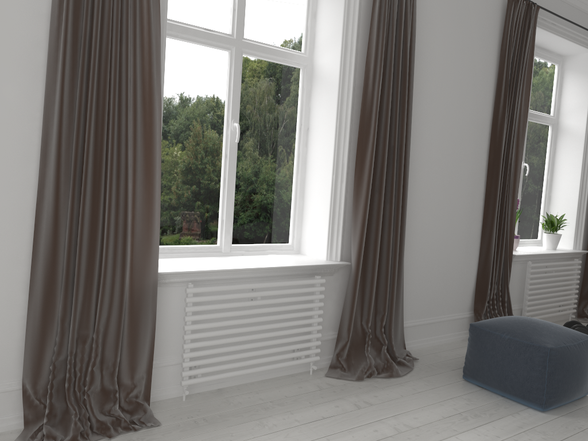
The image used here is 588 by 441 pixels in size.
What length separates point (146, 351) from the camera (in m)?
2.41

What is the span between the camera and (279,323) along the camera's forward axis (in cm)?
289

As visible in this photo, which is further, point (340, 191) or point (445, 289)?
point (445, 289)

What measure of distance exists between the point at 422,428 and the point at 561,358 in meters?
0.91

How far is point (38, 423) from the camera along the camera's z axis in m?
2.18

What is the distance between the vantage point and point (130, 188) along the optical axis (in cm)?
230

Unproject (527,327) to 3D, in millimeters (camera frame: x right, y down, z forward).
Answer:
(1360, 622, 2960)

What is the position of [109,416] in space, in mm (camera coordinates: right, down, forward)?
(-823, 874, 2270)

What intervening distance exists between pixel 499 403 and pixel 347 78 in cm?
209

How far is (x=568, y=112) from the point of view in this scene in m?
5.11

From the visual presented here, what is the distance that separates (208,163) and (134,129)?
2.61ft

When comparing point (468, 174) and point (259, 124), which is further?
point (468, 174)

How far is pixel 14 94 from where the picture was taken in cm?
212

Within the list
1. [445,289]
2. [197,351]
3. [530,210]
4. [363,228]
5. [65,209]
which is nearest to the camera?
[65,209]

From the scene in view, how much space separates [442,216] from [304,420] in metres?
1.95

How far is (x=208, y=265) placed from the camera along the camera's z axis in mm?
2767

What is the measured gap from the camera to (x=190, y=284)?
2574mm

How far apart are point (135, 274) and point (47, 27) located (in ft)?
3.70

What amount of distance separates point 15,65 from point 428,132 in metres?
2.59

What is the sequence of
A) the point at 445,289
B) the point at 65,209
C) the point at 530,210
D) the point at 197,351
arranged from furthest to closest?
the point at 530,210 → the point at 445,289 → the point at 197,351 → the point at 65,209

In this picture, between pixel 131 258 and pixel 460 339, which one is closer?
pixel 131 258

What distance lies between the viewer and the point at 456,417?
263 cm

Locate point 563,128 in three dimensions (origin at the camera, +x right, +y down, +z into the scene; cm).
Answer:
(272, -93, 515)
